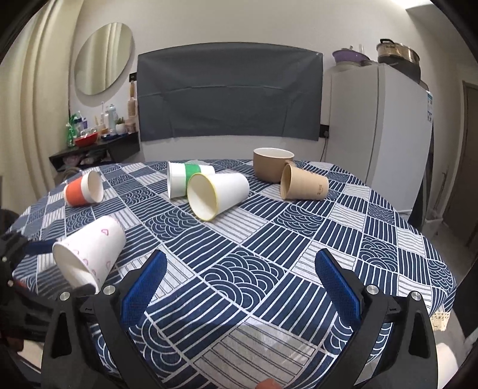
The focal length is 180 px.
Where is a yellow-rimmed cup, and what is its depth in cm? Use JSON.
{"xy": [214, 193], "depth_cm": 26.1}
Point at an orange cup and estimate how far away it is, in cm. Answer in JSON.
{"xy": [85, 191], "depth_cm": 28.7}
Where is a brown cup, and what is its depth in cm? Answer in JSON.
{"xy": [269, 159], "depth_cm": 40.0}
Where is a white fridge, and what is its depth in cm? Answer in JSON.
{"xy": [381, 112], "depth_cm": 54.3}
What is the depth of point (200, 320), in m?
0.144
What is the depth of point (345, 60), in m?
0.681
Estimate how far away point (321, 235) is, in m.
0.261
